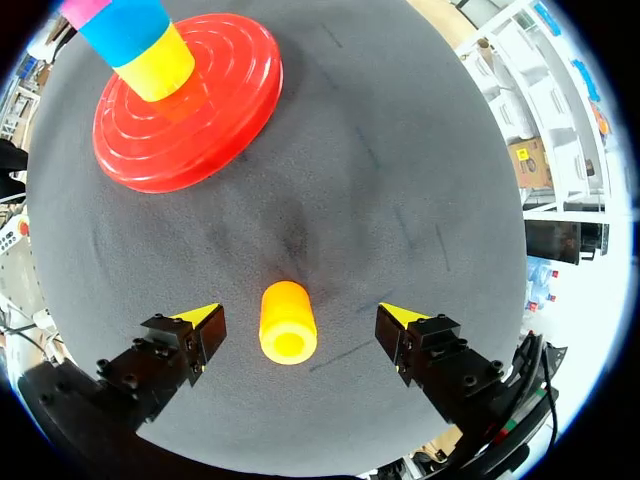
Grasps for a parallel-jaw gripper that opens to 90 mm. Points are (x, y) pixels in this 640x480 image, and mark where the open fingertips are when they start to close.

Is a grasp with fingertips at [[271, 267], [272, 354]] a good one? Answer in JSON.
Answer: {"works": true}

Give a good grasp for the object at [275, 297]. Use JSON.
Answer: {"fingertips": [[245, 313], [328, 312]]}

